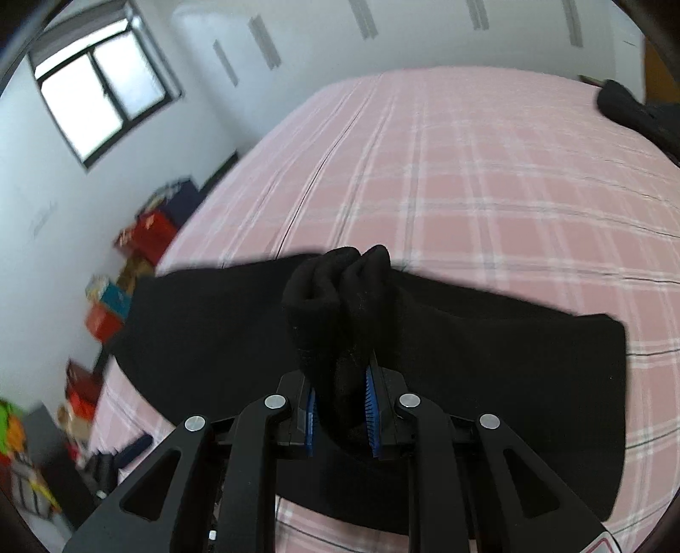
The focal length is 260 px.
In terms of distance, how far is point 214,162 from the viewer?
2006 millimetres

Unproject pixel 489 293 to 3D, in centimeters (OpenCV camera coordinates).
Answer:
(12.1, 0.8, 18.8)

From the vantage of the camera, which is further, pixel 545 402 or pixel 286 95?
pixel 286 95

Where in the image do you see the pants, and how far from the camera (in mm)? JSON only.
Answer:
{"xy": [213, 339], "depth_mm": 244}

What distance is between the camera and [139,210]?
4.772 ft

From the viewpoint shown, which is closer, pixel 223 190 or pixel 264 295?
pixel 264 295

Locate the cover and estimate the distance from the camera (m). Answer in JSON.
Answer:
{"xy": [466, 171], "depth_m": 0.291}

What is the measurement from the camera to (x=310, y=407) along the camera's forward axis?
8.1 cm

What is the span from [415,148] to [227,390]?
0.411 meters

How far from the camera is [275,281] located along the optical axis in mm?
269

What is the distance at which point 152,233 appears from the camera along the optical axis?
1196 mm

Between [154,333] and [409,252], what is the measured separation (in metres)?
0.339

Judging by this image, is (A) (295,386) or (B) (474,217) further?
(B) (474,217)

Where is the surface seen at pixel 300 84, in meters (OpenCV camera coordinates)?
(-0.322, -1.543, 1.559)

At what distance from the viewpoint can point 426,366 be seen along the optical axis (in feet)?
0.528

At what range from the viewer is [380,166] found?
352 mm

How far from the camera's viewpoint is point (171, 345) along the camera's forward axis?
0.260 m

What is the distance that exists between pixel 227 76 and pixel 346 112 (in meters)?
1.905

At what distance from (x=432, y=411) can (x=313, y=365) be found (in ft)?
0.153

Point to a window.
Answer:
(103, 97)
